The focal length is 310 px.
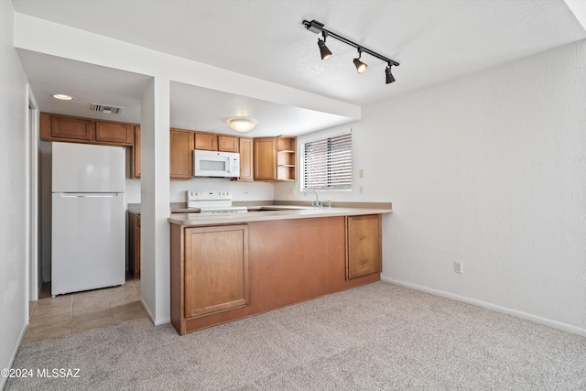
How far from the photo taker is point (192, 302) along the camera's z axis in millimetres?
2408

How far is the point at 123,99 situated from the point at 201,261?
6.51ft

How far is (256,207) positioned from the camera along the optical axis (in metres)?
5.38

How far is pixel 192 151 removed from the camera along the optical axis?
4.78 metres

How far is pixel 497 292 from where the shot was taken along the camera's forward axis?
111 inches

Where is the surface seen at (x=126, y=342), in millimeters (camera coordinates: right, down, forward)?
(-1217, 1073, 2268)

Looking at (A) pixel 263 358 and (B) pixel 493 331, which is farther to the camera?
(B) pixel 493 331

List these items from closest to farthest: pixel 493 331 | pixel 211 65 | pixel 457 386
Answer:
pixel 457 386 → pixel 493 331 → pixel 211 65

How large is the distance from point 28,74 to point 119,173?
142 cm

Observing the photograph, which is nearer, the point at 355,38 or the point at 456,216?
the point at 355,38

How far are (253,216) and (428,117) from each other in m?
2.21

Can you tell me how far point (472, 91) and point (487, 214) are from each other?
1199 millimetres

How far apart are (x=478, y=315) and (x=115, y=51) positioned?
3.71 m

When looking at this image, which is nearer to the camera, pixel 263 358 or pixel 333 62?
pixel 263 358

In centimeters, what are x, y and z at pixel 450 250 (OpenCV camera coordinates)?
(162, 57, 320)

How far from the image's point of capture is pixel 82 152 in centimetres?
358

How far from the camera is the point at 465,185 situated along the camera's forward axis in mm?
3057

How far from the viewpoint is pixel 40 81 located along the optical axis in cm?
268

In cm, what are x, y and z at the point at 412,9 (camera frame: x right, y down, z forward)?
(77, -120, 200)

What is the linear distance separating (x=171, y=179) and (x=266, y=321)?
2976 mm

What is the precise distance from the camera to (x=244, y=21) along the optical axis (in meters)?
2.13

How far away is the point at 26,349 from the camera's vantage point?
7.13ft

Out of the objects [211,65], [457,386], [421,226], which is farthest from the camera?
[421,226]
